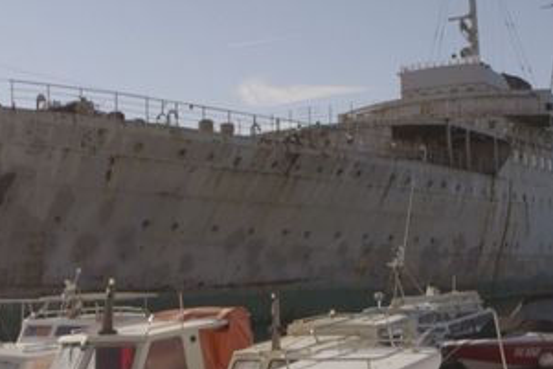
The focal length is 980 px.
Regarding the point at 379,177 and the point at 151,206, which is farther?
the point at 379,177

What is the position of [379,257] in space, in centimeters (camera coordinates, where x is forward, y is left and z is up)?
(3930, -416, -297)

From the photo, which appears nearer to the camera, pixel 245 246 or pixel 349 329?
pixel 349 329

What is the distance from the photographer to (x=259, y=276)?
3478 cm

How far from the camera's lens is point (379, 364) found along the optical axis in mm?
10330

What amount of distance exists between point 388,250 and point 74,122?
15.7 meters

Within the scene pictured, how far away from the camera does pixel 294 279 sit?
36.0m

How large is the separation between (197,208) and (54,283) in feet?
16.8

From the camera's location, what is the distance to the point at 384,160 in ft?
122

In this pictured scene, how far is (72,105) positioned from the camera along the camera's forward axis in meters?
29.4

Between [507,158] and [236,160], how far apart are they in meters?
18.6

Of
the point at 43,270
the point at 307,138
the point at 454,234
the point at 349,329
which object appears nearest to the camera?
the point at 349,329

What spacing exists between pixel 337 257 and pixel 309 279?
1557 millimetres

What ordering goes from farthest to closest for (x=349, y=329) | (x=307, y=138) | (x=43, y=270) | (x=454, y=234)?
(x=454, y=234)
(x=307, y=138)
(x=43, y=270)
(x=349, y=329)

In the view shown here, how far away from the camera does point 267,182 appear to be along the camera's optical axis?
109 feet

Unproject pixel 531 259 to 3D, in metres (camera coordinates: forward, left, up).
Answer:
(49.62, -13.12, -3.86)

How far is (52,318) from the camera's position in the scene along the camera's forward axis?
19364 millimetres

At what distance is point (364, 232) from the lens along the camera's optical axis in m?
38.0

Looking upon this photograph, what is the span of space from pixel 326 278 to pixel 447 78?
66.0 ft

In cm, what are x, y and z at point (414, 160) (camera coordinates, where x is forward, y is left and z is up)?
(3928, -555, 96)

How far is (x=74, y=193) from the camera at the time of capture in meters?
29.3

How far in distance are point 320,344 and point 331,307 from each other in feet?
74.9

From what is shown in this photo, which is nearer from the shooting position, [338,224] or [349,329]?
[349,329]
